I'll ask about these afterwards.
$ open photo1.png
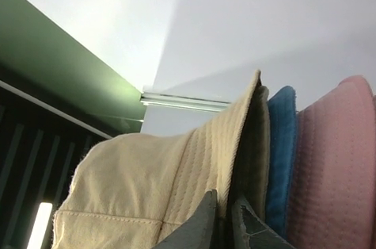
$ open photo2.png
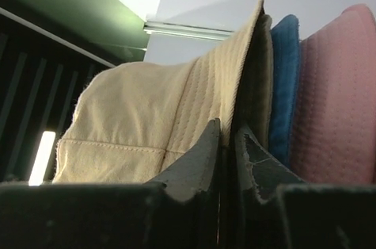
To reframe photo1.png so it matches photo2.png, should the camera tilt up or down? down
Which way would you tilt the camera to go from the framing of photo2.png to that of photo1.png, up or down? up
